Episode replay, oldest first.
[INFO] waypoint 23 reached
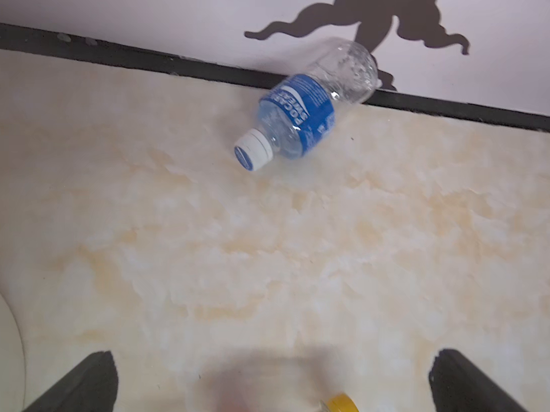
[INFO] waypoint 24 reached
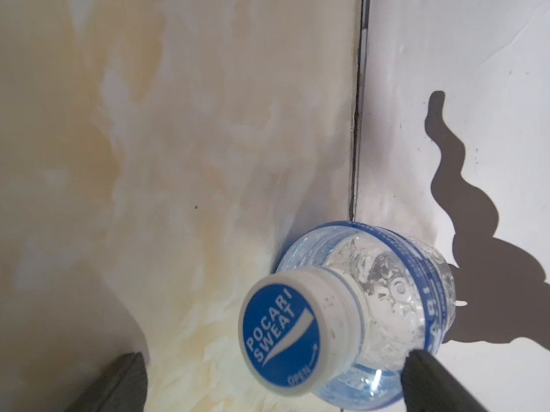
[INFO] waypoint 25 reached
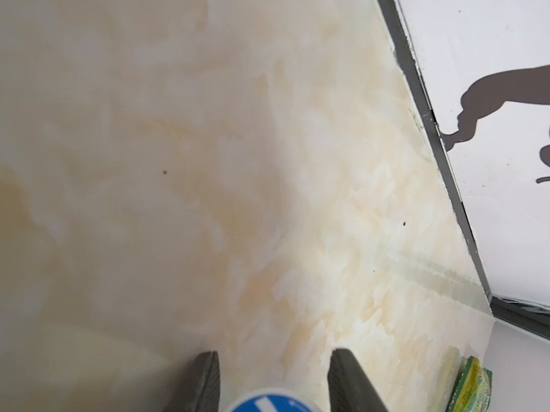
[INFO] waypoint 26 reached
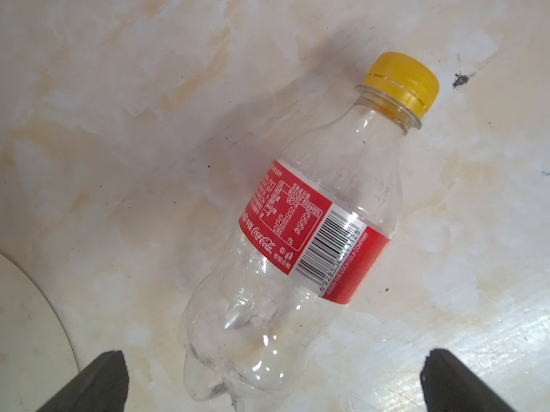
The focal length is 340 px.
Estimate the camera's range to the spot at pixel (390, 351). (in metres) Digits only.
0.189
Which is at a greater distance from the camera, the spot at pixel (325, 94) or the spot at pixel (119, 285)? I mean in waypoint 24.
spot at pixel (325, 94)
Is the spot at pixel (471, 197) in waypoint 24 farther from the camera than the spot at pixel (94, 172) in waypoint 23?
Nope
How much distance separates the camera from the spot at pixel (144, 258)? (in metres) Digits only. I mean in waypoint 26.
0.205
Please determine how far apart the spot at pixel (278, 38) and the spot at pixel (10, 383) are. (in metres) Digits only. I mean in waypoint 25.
0.096
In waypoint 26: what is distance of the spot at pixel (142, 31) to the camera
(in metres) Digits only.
0.192
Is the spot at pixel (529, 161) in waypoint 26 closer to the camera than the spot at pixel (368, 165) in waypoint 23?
Yep
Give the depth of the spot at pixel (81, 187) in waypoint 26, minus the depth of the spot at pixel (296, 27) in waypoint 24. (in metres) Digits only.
0.104
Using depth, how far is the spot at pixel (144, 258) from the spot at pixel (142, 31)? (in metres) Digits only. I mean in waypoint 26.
0.128
